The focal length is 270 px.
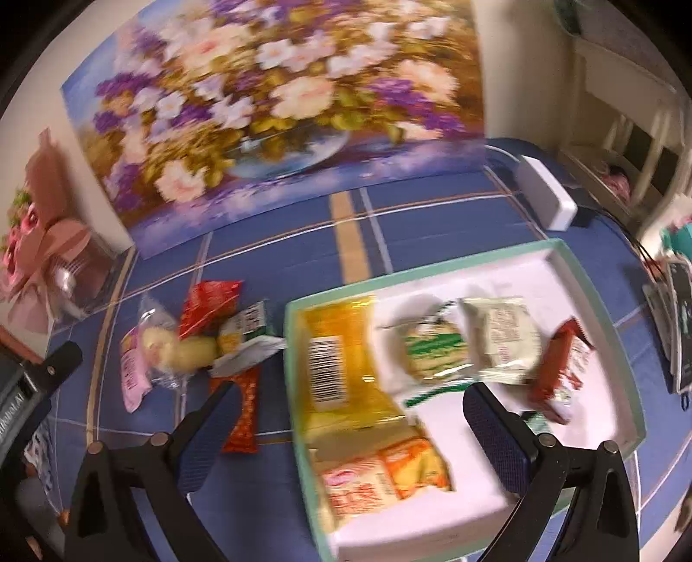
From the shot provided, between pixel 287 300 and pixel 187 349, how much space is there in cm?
11.2

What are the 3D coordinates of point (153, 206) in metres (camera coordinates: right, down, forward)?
(-0.300, -0.149, 0.302)

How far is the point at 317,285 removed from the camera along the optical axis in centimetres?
26.6

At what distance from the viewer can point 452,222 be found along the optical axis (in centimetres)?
28.1

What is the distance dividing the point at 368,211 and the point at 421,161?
110 millimetres

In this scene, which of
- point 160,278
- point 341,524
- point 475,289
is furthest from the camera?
point 160,278

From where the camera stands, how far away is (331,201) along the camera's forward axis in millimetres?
335

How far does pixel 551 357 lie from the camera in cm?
16.1

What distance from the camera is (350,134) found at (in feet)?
0.926

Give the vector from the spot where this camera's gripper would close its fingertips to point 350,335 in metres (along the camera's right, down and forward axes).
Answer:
(-0.001, -0.015, 0.054)

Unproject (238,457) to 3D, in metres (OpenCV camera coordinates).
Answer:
(-0.098, 0.134, 0.189)

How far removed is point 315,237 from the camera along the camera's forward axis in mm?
304

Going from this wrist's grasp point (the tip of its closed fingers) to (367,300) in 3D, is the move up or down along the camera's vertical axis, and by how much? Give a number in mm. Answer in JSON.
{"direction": "up", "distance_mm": 40}

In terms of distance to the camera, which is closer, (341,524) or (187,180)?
(341,524)

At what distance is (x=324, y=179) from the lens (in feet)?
1.067

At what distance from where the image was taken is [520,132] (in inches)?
14.18

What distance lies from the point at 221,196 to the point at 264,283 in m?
0.159

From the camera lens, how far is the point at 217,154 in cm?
27.3

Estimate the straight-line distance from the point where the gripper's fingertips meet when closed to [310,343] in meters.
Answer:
0.063

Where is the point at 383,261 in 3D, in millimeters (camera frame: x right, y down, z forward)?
(34, -44, 268)

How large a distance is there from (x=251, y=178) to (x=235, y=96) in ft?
0.388

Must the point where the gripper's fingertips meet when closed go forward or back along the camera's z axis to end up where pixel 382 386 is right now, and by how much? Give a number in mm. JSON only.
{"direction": "forward", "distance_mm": 73}

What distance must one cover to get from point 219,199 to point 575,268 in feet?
1.463

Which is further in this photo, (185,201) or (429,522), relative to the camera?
(185,201)

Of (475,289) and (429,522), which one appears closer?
(429,522)

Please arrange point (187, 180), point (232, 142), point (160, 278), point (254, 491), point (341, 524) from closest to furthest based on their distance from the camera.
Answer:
point (341, 524)
point (254, 491)
point (232, 142)
point (187, 180)
point (160, 278)

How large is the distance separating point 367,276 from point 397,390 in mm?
116
